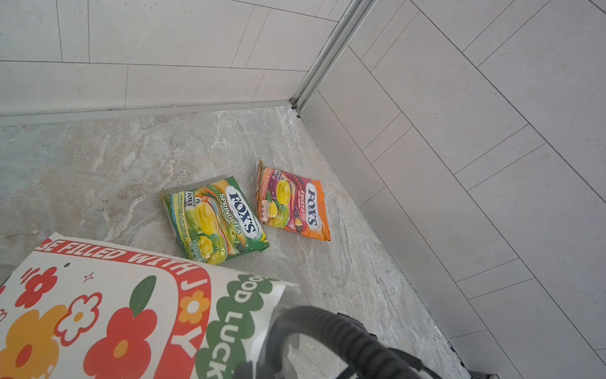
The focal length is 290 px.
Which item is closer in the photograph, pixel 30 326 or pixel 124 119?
pixel 30 326

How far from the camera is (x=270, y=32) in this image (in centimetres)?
60.7

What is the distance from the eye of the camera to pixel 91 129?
43.2 cm

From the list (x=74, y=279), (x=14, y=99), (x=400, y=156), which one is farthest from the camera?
(x=400, y=156)

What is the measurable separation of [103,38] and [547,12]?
67.0cm

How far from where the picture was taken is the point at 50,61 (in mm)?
379

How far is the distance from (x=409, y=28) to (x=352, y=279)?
0.48 m

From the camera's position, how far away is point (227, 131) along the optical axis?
1.990 ft

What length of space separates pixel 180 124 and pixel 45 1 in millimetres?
253

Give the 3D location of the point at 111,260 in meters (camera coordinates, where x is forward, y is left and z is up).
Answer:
(0.206, 0.152, -0.053)

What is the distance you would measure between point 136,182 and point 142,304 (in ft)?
1.05

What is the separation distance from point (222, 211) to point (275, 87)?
0.41m

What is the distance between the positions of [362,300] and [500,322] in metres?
0.29

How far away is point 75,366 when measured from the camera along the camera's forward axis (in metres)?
0.14

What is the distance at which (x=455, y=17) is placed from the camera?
23.77 inches

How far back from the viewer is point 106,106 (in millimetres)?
485

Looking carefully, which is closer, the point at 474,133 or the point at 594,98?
the point at 594,98

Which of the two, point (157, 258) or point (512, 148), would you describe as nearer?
point (157, 258)

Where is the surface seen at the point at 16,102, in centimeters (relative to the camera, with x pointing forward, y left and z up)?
(38.3, 43.8, 12.8)

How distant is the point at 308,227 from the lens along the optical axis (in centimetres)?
55.7

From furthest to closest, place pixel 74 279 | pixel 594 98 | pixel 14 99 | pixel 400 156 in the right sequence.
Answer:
1. pixel 400 156
2. pixel 594 98
3. pixel 14 99
4. pixel 74 279

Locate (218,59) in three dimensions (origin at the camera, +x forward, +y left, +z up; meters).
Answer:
(0.576, 0.172, 0.241)

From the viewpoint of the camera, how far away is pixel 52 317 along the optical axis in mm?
168
